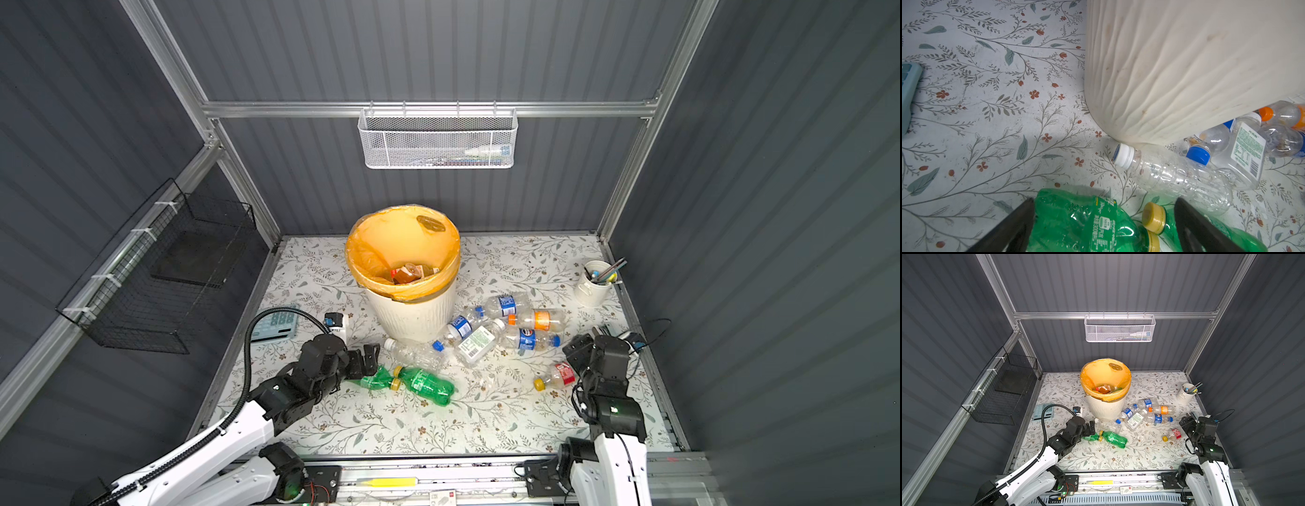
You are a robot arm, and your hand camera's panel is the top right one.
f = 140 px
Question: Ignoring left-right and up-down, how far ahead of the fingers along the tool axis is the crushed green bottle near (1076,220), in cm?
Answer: Roughly 3.7 centimeters.

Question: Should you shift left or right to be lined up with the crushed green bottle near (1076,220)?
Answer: The crushed green bottle near (1076,220)? left.

